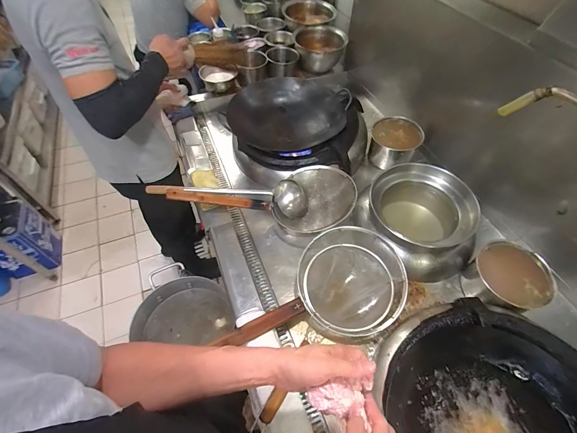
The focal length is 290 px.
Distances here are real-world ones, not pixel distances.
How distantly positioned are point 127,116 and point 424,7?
3.623ft

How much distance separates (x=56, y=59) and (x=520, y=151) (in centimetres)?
139.5

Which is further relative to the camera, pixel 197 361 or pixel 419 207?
pixel 419 207

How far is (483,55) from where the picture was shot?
1.05 m

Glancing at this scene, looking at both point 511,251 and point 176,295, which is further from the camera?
point 176,295

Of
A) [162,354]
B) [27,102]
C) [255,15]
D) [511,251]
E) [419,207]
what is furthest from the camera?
[27,102]

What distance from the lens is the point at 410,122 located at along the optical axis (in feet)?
3.64

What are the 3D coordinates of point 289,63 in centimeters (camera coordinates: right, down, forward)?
(0.3, -69.2, 132.7)

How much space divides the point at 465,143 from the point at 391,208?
1.556ft

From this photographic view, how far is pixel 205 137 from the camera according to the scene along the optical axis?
1.23 m

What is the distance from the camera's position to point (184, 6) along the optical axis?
65.95 inches

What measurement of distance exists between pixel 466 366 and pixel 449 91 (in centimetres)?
104.2

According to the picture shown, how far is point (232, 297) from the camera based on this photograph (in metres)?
0.81

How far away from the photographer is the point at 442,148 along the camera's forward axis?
124.3cm

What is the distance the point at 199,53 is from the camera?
3.140 ft

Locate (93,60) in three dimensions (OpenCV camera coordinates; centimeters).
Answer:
(-43.2, -34.5, 65.0)

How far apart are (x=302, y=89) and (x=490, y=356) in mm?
1076

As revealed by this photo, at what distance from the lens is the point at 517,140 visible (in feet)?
3.44

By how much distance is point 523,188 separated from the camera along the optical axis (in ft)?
3.41

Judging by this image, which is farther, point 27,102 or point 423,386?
point 27,102

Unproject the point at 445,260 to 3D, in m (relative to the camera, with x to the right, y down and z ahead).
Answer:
(0.461, 0.129, 0.858)

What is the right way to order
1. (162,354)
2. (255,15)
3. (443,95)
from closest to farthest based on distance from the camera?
(162,354) < (443,95) < (255,15)

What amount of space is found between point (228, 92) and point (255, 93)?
218 mm
